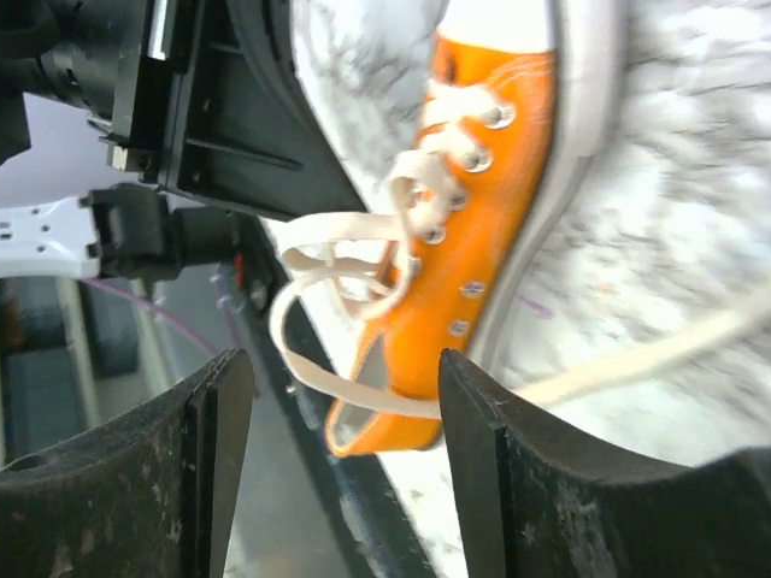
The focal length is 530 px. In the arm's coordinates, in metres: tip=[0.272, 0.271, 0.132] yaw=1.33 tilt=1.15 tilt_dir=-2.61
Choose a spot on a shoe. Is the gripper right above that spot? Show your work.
Shoe: at (523, 89)
Where the gripper would land: (599, 310)
Error right in the image ≈ -0.005 m
Error up in the image ≈ 0.082 m
Image right, in the arm's axes = (cos(yaw), sin(yaw)) = (cos(1.33), sin(1.33)) = (0.238, 0.971)
Image up, in the arm's axes = (-sin(yaw), cos(yaw)) = (-0.971, 0.238)
Move = error right × image right + error up × image up = -0.005 × (0.238, 0.971) + 0.082 × (-0.971, 0.238) = (-0.081, 0.015) m
Target = tip + move = (0.272, 0.271) + (-0.081, 0.015) = (0.191, 0.286) m
Length of the move = √((-0.081)² + 0.015²) = 0.082 m
Lined up (within 0.02 m)? 0.082 ≥ 0.02, so no
